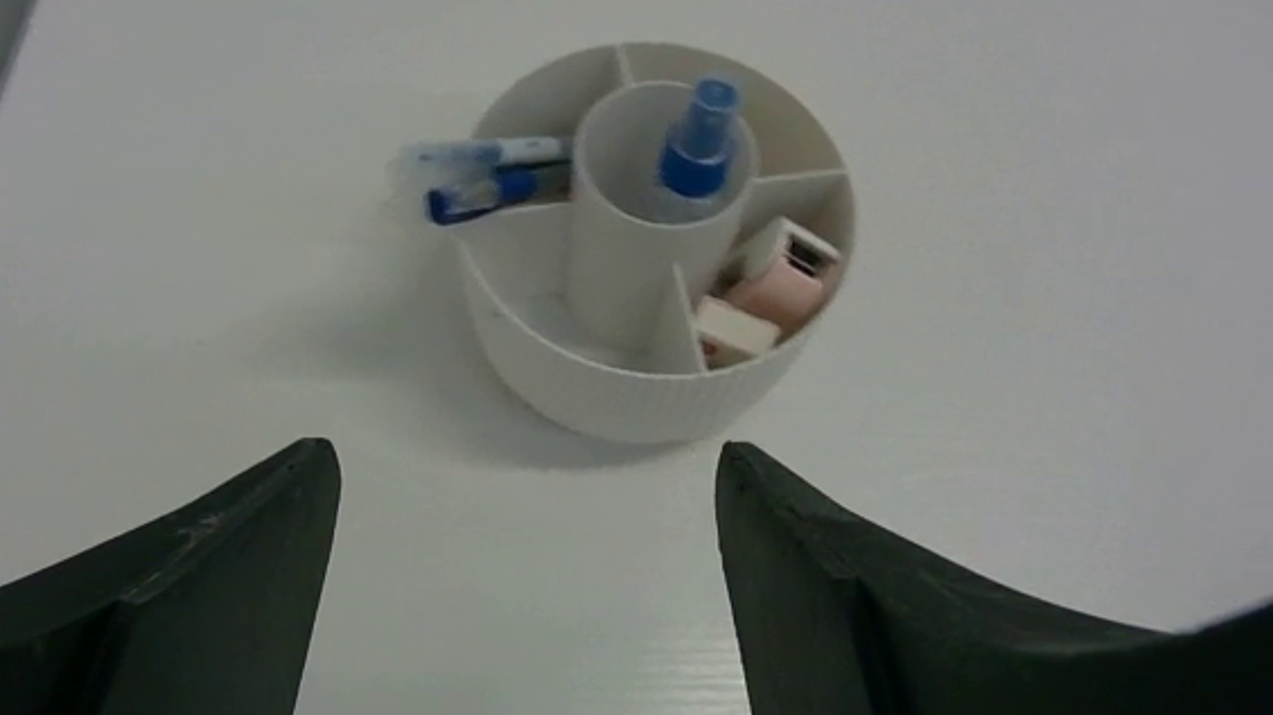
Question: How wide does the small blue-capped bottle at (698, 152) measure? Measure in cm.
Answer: 2.1

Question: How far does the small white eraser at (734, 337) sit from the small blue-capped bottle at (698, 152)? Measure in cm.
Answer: 6.9

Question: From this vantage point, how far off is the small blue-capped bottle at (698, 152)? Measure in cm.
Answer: 27.5

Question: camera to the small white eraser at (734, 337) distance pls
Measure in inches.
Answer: 12.2

